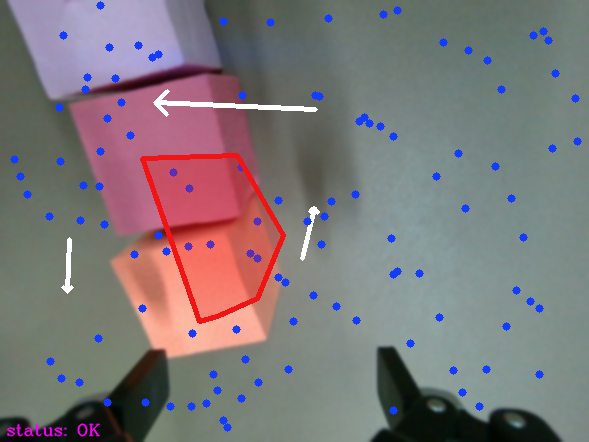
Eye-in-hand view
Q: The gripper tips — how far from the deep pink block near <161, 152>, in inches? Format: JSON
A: {"answer_in": 4.0}
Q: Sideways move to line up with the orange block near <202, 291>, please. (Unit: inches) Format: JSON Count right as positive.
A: {"right_in": -1.3}
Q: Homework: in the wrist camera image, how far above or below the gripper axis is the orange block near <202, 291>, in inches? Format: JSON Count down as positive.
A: {"down_in": -1.1}
